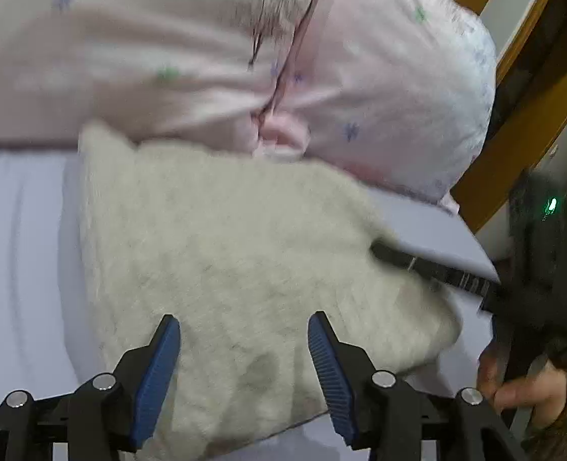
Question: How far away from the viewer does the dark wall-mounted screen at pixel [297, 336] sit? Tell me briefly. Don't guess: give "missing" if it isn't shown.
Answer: missing

